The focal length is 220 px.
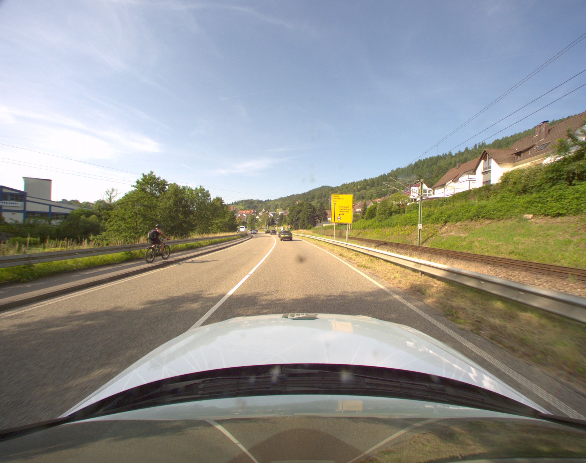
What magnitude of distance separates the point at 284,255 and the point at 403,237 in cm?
2638

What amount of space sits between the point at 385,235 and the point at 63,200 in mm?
99506

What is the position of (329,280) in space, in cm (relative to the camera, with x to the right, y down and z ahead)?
(99, 152, 673)

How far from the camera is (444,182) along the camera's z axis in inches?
2040

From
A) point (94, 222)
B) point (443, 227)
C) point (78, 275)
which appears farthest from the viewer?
point (94, 222)

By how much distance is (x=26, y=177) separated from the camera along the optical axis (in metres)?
64.4

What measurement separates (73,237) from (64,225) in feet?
14.5

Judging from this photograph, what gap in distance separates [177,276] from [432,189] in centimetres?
7521

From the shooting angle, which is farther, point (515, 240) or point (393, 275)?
point (515, 240)

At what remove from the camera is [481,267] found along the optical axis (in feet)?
24.5

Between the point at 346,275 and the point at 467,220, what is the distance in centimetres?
2428

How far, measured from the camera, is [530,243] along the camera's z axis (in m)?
14.1

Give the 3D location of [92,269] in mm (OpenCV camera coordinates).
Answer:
(-7520, 1423, 8073)

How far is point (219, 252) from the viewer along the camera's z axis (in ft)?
53.8

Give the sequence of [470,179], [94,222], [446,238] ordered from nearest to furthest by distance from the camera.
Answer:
[446,238], [470,179], [94,222]

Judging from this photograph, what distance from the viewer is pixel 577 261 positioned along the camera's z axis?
1060 centimetres

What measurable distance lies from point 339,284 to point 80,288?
727 cm

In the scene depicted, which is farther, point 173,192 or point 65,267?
point 173,192

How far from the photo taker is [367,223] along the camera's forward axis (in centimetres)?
6329

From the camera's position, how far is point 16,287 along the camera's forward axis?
5621mm

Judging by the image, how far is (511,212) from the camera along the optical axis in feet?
61.4

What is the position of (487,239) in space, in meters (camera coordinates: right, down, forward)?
(15.09, 0.73, 17.41)

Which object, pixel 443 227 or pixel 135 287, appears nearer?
pixel 135 287
